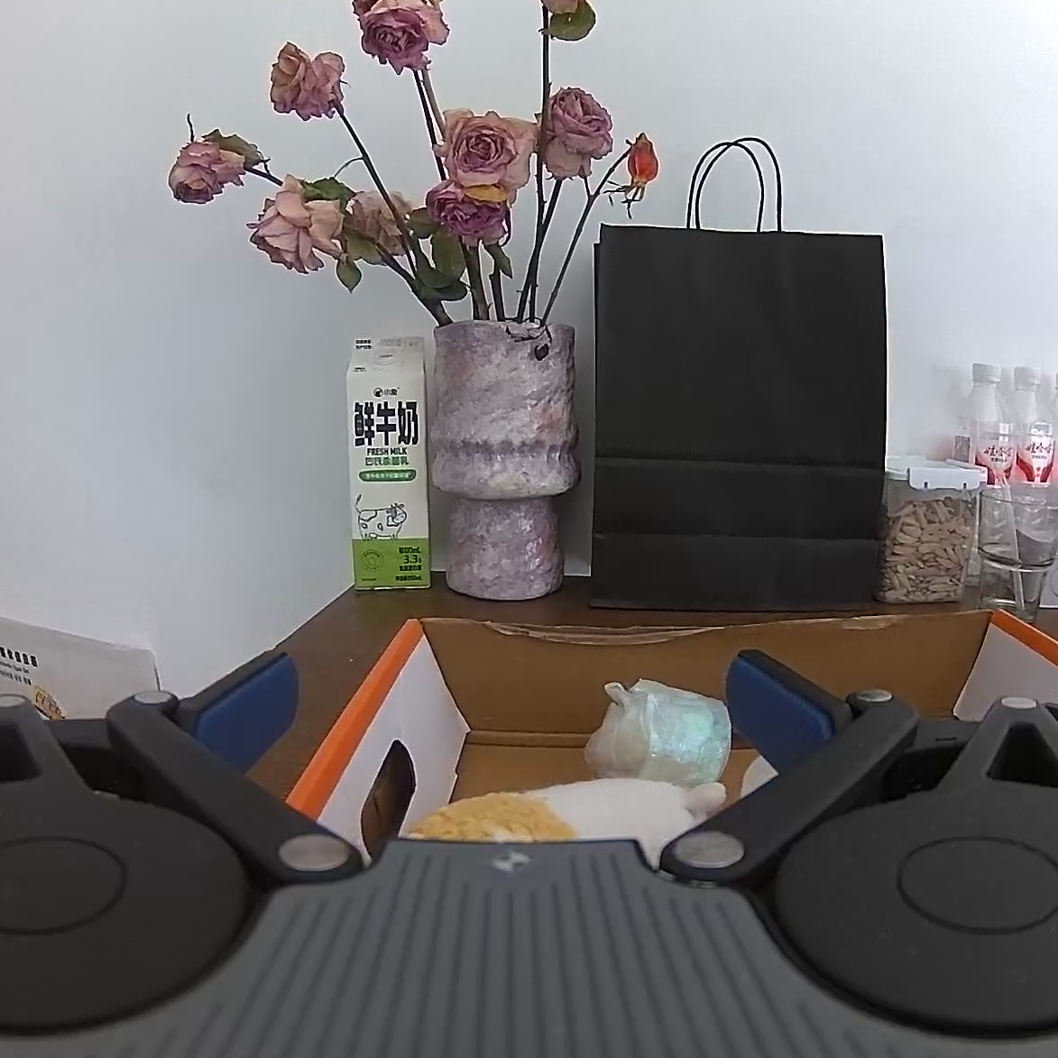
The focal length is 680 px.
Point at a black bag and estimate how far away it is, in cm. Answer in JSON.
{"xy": [736, 348], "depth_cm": 54.8}
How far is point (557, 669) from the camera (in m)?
0.343
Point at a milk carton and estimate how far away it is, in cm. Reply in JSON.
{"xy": [385, 454], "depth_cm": 61.8}
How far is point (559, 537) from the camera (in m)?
0.639
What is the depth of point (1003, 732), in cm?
7.2
